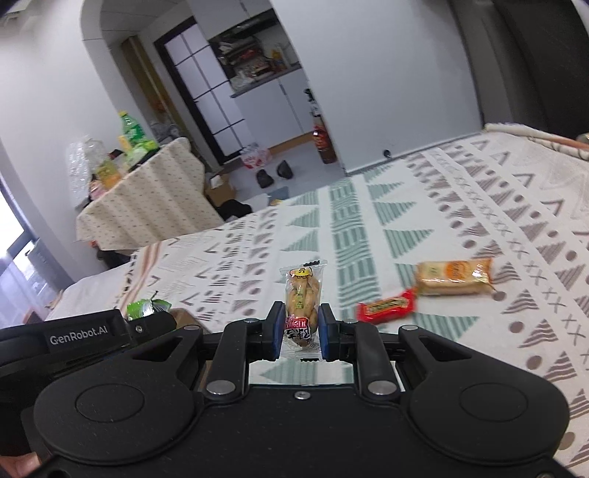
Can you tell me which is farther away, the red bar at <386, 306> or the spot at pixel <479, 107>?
The spot at pixel <479, 107>.
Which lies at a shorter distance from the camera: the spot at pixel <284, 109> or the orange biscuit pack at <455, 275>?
The orange biscuit pack at <455, 275>.
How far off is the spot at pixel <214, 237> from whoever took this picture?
67.7 centimetres.
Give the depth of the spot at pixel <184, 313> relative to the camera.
29.6 centimetres.
